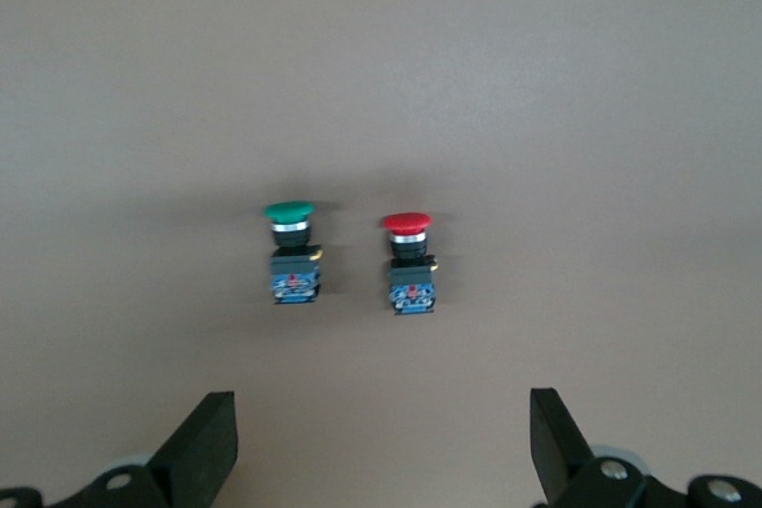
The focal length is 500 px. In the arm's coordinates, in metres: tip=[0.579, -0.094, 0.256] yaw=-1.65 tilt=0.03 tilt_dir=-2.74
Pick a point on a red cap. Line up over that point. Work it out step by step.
Red cap: at (406, 224)
Where the gripper would land: (395, 249)
Error right in the image ≈ 0.009 m
Error up in the image ≈ 0.021 m
Image right, in the arm's axes = (cos(yaw), sin(yaw)) = (cos(-1.65), sin(-1.65)) = (-0.079, -0.997)
Image up, in the arm's axes = (-sin(yaw), cos(yaw)) = (0.997, -0.079)
Move = error right * image right + error up * image up = 0.009 * (-0.079, -0.997) + 0.021 * (0.997, -0.079) = (0.020, -0.011) m
Goal = tip + move = (0.579, -0.094) + (0.020, -0.011) = (0.599, -0.105) m
Length of the move = sqrt(0.020^2 + (-0.011)^2) = 0.023 m
Lined up already (within 0.02 m)? 0.023 >= 0.02, so no
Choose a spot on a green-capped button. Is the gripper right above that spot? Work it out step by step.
Green-capped button: at (286, 213)
Where the gripper would land: (395, 249)
Error right in the image ≈ -0.084 m
Error up in the image ≈ 0.030 m
Image right, in the arm's axes = (cos(yaw), sin(yaw)) = (cos(-1.65), sin(-1.65)) = (-0.079, -0.997)
Image up, in the arm's axes = (-sin(yaw), cos(yaw)) = (0.997, -0.079)
Move = error right * image right + error up * image up = -0.084 * (-0.079, -0.997) + 0.030 * (0.997, -0.079) = (0.037, 0.081) m
Goal = tip + move = (0.579, -0.094) + (0.037, 0.081) = (0.616, -0.013) m
Length of the move = sqrt(0.037^2 + 0.081^2) = 0.089 m
Lined up (within 0.02 m)? 0.089 >= 0.02, so no
